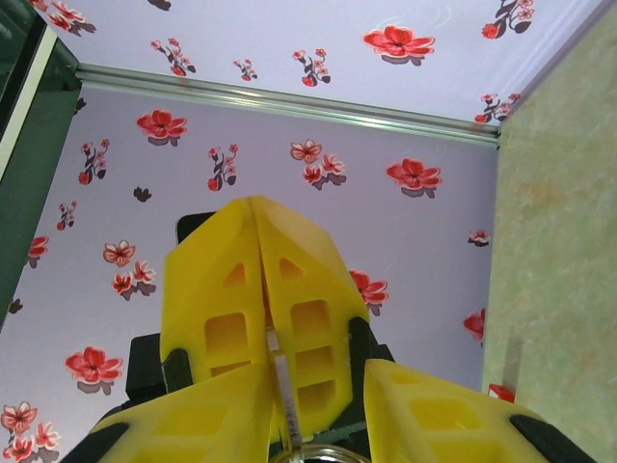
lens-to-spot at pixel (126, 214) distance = 0.81 m
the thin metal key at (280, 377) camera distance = 0.09 m
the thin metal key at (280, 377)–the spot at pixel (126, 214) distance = 0.83 m
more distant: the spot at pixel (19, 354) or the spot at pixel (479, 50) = The spot at pixel (19, 354)
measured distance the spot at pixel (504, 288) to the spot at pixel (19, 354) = 0.92 m
